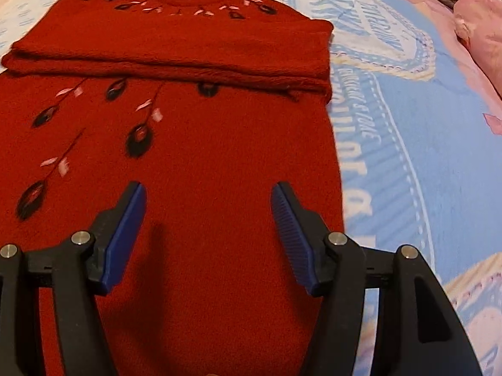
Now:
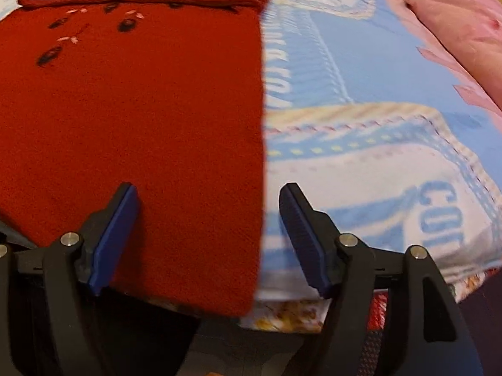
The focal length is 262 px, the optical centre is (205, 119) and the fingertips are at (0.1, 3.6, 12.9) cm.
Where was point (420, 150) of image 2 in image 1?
[485, 316]
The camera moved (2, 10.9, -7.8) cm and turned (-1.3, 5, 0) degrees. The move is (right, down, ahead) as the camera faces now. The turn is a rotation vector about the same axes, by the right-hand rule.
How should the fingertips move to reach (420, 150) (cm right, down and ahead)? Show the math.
Match in image 1: (485, 316)
Lens distortion: too large to triangulate
Estimated depth ≈ 14.6 cm
Right of the camera ≈ 16.1 cm
Down from the camera ≈ 2.3 cm
From the fingertips = (right, down, depth) - fingertips = (16.1, 2.3, 14.6) - (0.1, 3.6, 12.9) = (16.0, -1.3, 1.7) cm
Between the fingers? no
